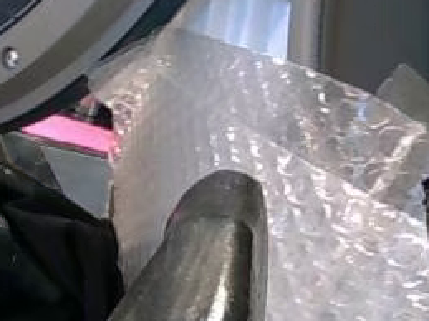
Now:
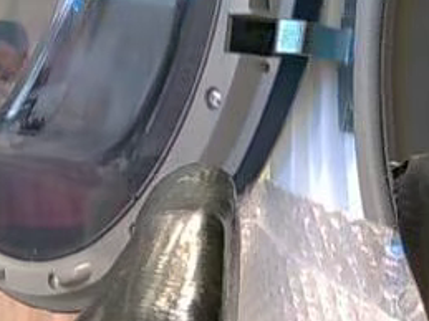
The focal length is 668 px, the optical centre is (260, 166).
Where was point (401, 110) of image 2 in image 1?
out of view
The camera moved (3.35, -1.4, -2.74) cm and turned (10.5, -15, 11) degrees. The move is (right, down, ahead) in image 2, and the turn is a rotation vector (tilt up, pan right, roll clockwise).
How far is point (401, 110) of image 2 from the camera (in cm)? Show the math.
Match in image 1: out of view, so can't triangulate
Estimated depth ≈ 28.7 cm
